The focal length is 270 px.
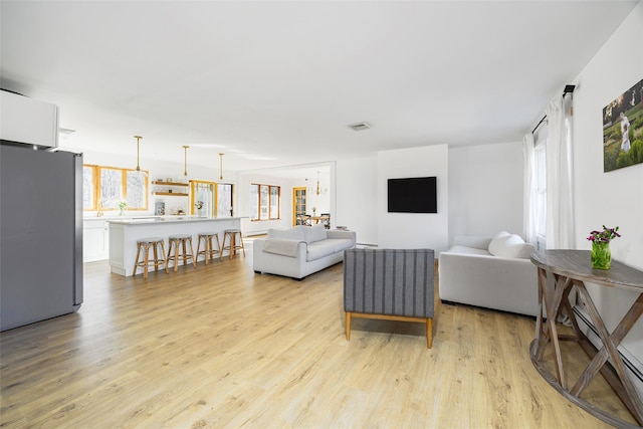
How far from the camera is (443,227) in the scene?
5672 millimetres

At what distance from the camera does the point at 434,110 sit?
12.0 ft

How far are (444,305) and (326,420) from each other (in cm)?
233

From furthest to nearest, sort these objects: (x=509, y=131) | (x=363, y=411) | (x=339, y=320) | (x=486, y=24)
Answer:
(x=509, y=131)
(x=339, y=320)
(x=486, y=24)
(x=363, y=411)

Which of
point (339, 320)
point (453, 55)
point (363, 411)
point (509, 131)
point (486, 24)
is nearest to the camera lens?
point (363, 411)

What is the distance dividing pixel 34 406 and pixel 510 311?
401 cm

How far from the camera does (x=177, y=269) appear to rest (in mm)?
5070

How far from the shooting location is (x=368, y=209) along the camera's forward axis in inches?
291

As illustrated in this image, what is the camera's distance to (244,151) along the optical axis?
20.9 ft

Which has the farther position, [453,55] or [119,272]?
[119,272]

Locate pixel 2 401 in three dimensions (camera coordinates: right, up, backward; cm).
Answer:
(-197, -116, -166)

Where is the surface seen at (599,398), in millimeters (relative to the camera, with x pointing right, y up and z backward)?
(1745, -1155, -1686)

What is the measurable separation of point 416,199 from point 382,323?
3678mm

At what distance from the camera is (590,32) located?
79.9 inches

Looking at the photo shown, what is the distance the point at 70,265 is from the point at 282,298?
2.43 m

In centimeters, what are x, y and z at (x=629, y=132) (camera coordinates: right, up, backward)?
(212, 57, -184)

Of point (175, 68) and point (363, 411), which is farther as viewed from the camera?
point (175, 68)

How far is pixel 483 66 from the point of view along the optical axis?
8.27ft

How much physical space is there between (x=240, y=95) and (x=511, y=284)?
3.70 m

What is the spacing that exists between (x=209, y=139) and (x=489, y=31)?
4.72 m

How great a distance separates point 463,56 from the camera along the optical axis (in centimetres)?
235

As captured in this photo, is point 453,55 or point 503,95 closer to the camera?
point 453,55

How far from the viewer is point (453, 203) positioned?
608 centimetres
